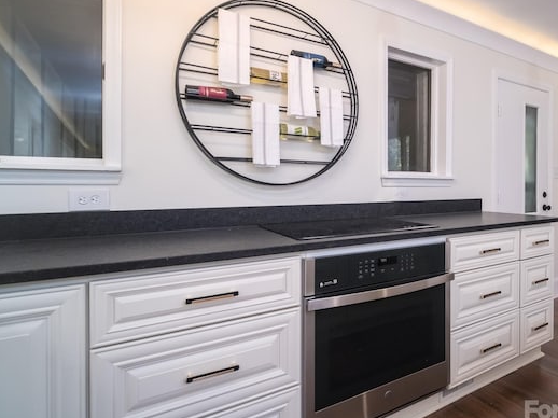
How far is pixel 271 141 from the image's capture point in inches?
62.7

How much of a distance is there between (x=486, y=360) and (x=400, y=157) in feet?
4.37

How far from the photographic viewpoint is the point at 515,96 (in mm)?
2663

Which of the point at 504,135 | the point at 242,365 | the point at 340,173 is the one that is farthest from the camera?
the point at 504,135

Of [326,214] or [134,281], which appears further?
[326,214]

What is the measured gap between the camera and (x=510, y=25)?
8.31 ft

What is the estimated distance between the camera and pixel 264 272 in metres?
1.12

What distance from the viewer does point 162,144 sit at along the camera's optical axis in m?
1.45

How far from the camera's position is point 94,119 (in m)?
1.40

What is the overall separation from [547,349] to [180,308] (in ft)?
8.38

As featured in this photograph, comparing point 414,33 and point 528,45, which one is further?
point 528,45

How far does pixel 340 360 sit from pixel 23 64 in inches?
68.3

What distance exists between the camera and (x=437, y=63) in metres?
2.25

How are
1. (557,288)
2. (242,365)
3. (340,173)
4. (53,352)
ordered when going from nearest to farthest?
(53,352) → (242,365) → (340,173) → (557,288)

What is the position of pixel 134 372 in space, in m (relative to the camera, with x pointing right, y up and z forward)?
(-0.42, -0.48, 0.96)

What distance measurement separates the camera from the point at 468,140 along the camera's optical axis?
237cm

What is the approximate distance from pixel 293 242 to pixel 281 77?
0.94m

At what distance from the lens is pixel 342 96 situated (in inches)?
71.6

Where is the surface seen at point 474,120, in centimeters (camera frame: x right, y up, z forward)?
(152, 69, 240)

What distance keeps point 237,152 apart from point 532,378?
2168 millimetres

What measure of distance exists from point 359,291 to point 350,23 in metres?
1.57

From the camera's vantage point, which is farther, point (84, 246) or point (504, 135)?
point (504, 135)

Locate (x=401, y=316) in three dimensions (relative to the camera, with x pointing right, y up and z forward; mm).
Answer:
(548, -477, 1403)
